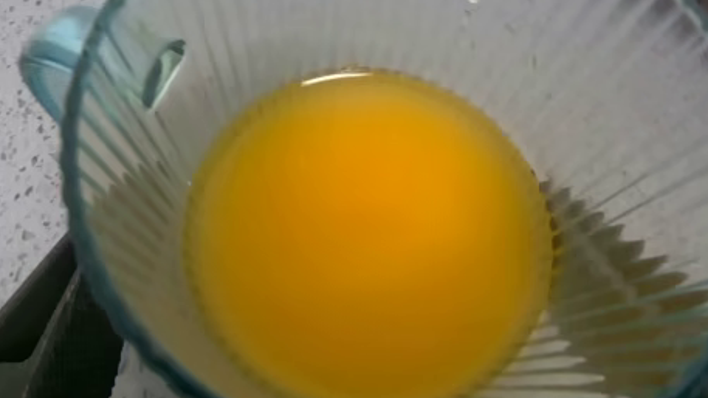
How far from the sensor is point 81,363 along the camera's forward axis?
78 millimetres

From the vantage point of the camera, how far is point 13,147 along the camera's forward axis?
17.1 cm

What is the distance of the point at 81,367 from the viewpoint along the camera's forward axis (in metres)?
0.078

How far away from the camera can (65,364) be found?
7.3cm

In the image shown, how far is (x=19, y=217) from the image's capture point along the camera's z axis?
160 mm
